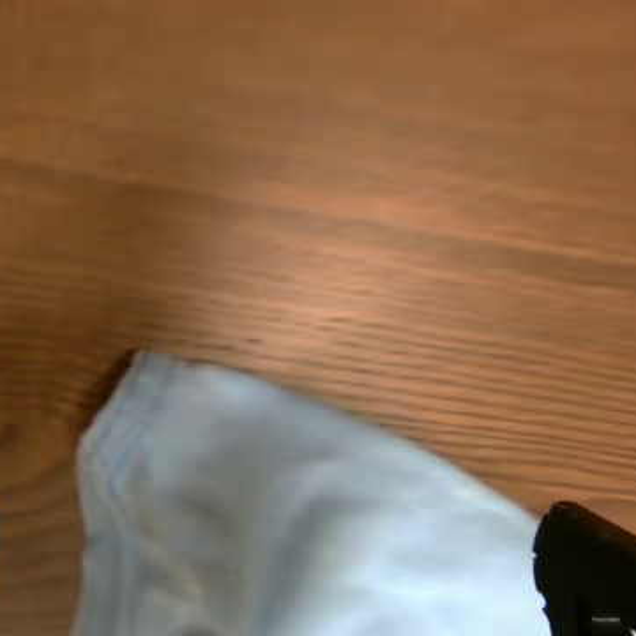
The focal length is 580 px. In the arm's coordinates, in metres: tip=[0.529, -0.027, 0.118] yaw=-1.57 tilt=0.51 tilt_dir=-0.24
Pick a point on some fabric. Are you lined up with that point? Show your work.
Fabric: pixel (285, 523)
Going straight down, the gripper lands at: (223, 425)
Error right in the picture ≈ 0.023 m
Error up in the picture ≈ -0.037 m
Picture right, in the arm's axes = (cos(yaw), sin(yaw)) = (cos(-1.57), sin(-1.57)) = (0.001, -1.000)
Picture up, in the arm's axes = (-sin(yaw), cos(yaw)) = (1.000, 0.001)
Move = error right × picture right + error up × picture up = 0.023 × (0.001, -1.000) + (-0.037) × (1.000, 0.001) = (-0.037, -0.023) m
Goal = tip + move = (0.529, -0.027) + (-0.037, -0.023) = (0.492, -0.050) m
Length of the move = √((-0.037)² + (-0.023)²) = 0.044 m
Lined up (within 0.02 m)? 0.044 ≥ 0.02, so no
